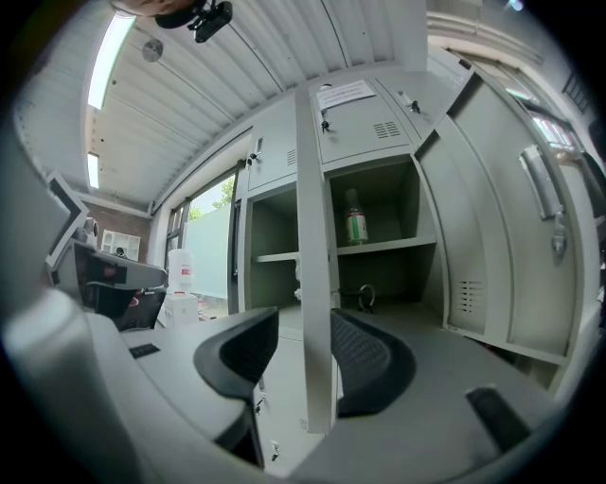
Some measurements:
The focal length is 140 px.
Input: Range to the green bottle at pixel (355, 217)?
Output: 16.5 in
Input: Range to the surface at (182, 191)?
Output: 88.6 in
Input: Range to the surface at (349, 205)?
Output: 17.7 in
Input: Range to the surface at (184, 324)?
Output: 39.3 in
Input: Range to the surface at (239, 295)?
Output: 17.1 in
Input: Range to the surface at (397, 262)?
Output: 23.1 in
